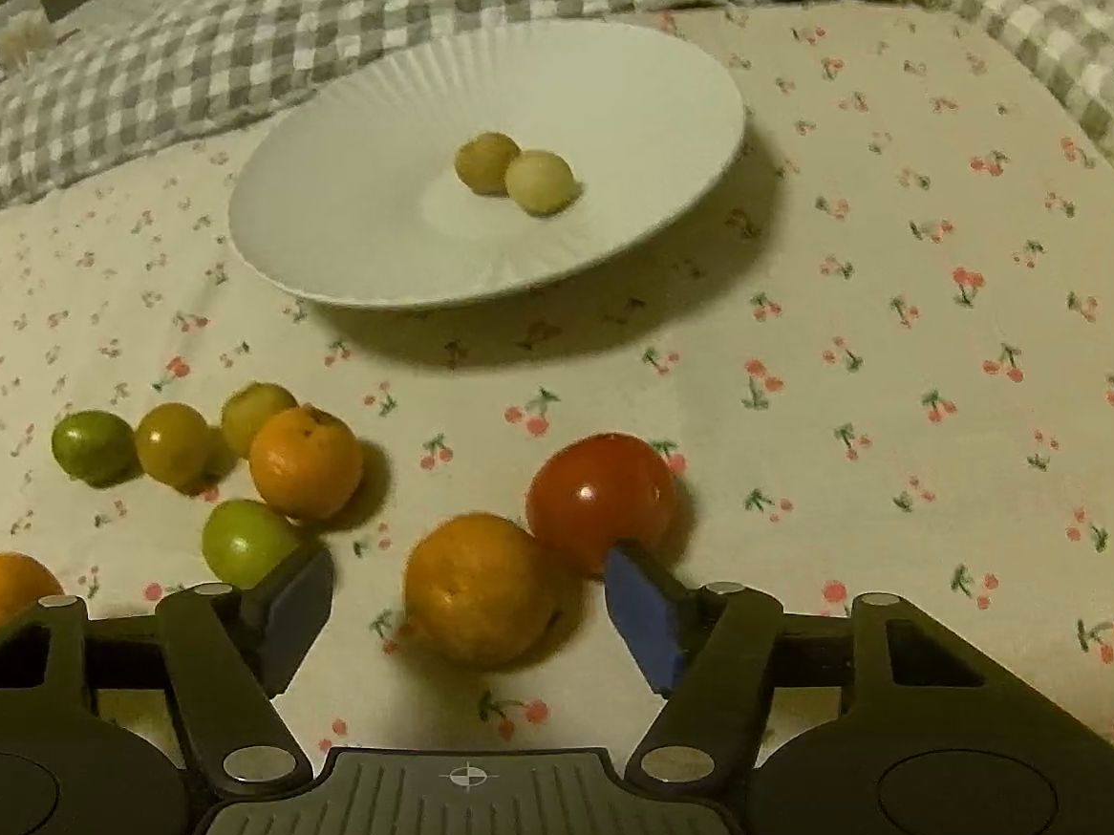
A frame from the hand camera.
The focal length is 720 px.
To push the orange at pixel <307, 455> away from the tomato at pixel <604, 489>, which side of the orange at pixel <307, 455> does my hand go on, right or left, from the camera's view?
right
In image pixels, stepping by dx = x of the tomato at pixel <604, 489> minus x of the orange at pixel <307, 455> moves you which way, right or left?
right
